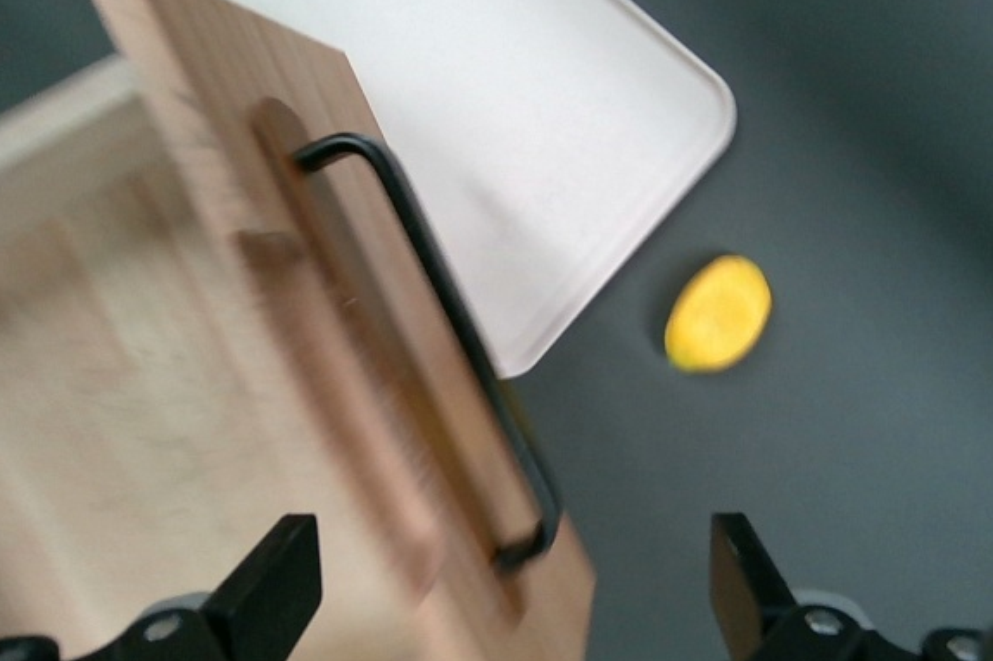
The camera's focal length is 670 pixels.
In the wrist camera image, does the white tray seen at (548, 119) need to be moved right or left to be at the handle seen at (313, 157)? left
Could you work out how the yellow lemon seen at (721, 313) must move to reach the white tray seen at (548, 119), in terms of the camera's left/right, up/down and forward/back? 0.113 metres left, then 0.135 metres up, then 0.032 metres forward
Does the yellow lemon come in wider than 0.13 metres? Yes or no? no
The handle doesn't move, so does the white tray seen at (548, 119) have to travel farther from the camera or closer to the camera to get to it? closer
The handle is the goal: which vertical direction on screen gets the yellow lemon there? up
